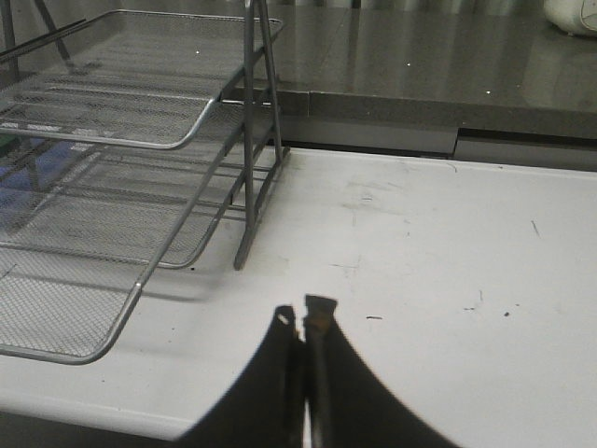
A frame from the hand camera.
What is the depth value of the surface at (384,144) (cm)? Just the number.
71.4
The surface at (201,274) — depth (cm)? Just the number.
49.4
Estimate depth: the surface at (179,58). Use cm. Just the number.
60.1
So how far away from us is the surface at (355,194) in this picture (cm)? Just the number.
63.1
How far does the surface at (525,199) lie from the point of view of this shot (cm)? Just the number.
62.6
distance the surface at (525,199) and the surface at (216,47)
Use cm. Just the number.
47.0
